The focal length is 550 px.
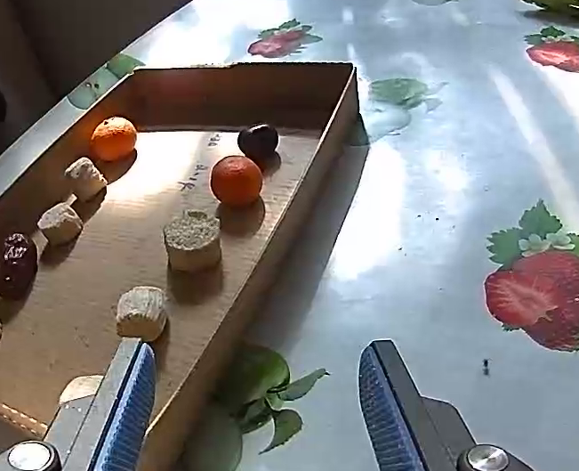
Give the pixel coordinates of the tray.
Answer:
[286,201]

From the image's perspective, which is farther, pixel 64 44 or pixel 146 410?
pixel 64 44

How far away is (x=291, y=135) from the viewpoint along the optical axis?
381mm

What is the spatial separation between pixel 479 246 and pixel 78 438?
239mm

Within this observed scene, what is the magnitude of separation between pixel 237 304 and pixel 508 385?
0.124m

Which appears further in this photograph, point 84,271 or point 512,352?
point 84,271

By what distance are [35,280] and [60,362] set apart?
7.8cm

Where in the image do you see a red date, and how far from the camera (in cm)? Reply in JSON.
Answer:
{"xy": [14, 263], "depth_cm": 30.9}

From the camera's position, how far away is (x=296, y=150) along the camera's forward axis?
36.8 cm

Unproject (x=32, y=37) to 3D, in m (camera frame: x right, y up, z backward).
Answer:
(-1.061, 0.816, -1.979)

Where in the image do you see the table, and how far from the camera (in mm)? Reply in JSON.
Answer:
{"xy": [574, 163], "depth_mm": 303}

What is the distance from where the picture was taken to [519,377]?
21.6 centimetres

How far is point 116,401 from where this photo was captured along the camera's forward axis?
0.303 feet

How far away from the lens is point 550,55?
0.401m

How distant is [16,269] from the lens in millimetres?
309

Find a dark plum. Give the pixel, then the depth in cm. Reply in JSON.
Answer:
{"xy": [257, 138], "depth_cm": 35.8}

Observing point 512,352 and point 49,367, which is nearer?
point 512,352

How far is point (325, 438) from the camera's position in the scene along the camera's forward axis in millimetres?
217

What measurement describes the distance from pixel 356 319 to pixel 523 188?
13.1 cm

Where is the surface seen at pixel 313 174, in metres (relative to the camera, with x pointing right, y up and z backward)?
(0.014, 0.034, -0.309)

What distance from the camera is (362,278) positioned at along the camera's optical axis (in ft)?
0.911
